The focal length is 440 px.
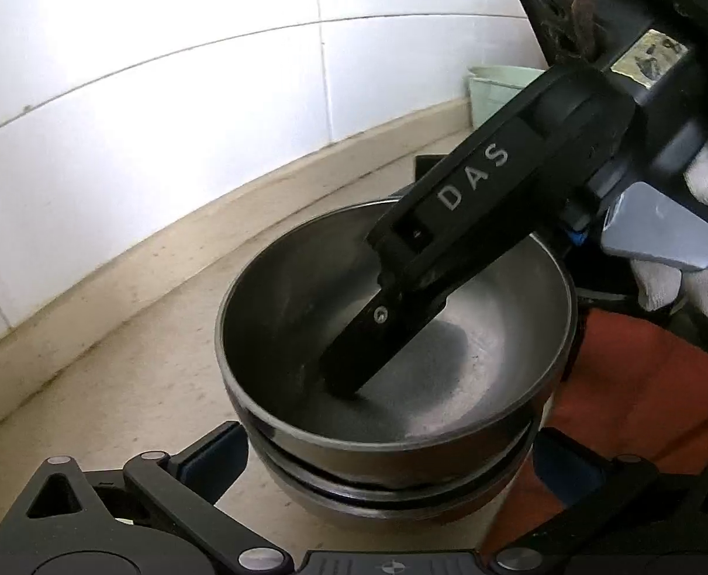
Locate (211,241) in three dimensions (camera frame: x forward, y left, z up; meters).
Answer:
(0.330, 0.111, 0.037)

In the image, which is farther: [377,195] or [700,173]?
[377,195]

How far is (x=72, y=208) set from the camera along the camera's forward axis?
245 mm

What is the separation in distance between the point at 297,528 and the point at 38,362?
0.212 metres

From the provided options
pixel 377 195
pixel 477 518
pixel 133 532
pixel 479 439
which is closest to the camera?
pixel 133 532

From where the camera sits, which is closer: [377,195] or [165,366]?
[165,366]

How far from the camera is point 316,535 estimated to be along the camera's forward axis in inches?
6.10

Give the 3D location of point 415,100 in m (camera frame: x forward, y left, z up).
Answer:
(0.484, -0.068, 0.223)

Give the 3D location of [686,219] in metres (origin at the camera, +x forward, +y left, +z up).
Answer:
(0.110, -0.105, 0.025)

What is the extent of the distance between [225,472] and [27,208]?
22.9 cm

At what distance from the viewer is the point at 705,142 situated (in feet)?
0.324

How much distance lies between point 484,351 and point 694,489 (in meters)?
0.101

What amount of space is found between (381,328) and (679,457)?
14.6cm

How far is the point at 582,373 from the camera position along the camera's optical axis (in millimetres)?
184

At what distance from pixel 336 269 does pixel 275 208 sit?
214 millimetres

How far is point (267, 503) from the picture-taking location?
169 millimetres

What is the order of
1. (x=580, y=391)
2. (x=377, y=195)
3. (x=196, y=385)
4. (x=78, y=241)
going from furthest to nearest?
(x=377, y=195), (x=78, y=241), (x=196, y=385), (x=580, y=391)

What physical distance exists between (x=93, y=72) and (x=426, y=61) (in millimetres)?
376

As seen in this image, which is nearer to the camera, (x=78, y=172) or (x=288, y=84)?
(x=78, y=172)

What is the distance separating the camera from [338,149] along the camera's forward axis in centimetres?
40.7

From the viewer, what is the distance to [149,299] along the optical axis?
0.982 feet

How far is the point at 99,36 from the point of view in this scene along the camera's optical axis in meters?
0.214

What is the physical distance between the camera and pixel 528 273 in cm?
14.9
